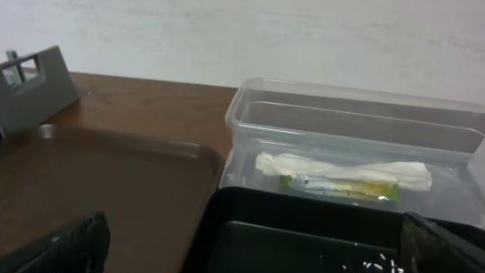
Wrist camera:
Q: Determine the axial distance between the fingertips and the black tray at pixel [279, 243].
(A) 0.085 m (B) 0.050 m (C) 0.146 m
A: (C) 0.146 m
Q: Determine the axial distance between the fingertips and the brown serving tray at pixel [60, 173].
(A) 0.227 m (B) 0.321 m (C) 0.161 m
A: (A) 0.227 m
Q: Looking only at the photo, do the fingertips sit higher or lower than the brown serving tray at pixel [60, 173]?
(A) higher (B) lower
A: (B) lower
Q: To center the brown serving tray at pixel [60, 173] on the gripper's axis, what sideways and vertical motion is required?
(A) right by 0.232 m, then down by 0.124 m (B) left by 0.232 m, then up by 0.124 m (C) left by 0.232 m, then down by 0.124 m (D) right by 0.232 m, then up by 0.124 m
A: (C) left by 0.232 m, then down by 0.124 m
